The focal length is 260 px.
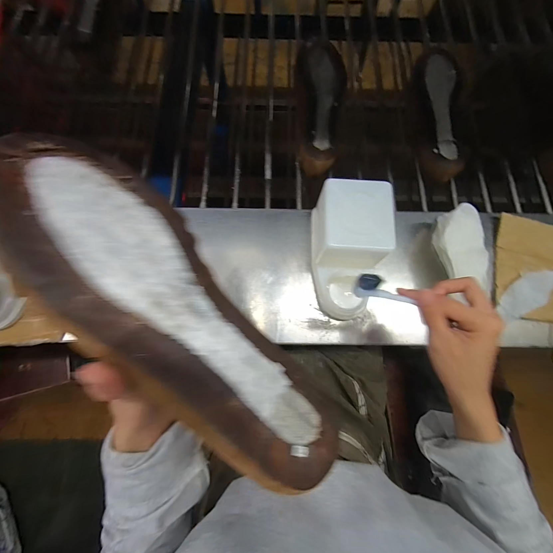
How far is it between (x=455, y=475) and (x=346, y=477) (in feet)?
0.397

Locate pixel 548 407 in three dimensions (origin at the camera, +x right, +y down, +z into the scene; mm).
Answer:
(1216, 583, 1140)

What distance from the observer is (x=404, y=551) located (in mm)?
197

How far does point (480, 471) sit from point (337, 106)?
1.934ft

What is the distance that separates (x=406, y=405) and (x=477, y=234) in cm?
41.7

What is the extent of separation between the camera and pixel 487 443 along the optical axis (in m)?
0.253

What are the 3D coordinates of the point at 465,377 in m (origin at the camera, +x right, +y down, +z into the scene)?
(0.185, 0.099, 0.249)

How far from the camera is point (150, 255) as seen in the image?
155mm

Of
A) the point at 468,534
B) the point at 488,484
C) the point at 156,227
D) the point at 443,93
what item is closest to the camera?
the point at 156,227

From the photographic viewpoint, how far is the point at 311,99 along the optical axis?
50.0 centimetres

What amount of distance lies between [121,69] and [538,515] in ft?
3.922

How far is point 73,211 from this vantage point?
0.148 metres

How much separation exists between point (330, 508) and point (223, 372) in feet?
0.637

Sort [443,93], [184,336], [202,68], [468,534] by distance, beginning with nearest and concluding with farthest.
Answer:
1. [184,336]
2. [468,534]
3. [443,93]
4. [202,68]

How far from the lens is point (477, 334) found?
0.824 ft

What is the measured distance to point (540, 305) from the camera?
0.414m

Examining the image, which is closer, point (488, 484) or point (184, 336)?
point (184, 336)

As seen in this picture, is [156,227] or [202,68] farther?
[202,68]

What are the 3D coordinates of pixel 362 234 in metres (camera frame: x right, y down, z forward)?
(0.116, -0.056, 0.343)

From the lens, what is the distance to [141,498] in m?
0.217

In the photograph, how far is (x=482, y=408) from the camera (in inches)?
10.05

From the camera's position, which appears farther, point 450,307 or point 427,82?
point 427,82
